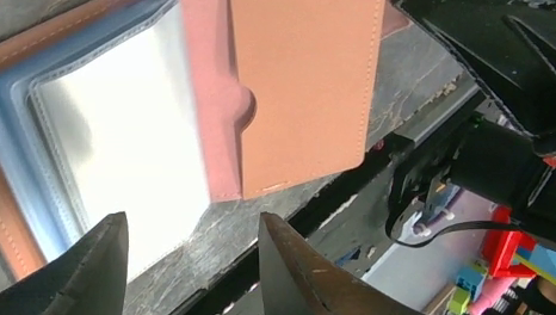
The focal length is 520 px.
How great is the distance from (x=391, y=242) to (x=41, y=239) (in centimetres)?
37.2

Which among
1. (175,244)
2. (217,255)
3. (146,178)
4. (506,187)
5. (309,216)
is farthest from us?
(506,187)

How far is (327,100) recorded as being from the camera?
205 mm

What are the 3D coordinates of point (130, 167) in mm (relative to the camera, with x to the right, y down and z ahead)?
(-49, 3, 168)

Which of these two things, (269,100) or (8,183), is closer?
(8,183)

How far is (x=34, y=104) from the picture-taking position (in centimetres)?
12.8

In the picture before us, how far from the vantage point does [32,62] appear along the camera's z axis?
5.01 inches

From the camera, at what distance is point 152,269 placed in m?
0.224

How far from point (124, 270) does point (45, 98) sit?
5.0 centimetres

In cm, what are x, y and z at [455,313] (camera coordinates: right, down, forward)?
(27.1, 24.3, 85.2)

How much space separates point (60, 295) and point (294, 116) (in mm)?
136

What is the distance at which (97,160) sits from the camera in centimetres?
15.5

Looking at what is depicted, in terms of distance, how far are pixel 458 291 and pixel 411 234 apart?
1.285ft

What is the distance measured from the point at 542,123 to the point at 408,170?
0.199 m

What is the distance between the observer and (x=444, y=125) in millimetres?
447

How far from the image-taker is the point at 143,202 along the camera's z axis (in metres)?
0.182

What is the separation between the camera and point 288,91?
0.644 ft

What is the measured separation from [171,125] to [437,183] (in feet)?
1.086

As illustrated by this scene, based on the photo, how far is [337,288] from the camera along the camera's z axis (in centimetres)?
9.1

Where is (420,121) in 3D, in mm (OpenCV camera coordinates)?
(106, -28, 412)

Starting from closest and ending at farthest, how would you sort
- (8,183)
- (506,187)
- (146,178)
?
1. (8,183)
2. (146,178)
3. (506,187)

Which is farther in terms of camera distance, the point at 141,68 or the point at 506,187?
the point at 506,187

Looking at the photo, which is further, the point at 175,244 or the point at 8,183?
the point at 175,244
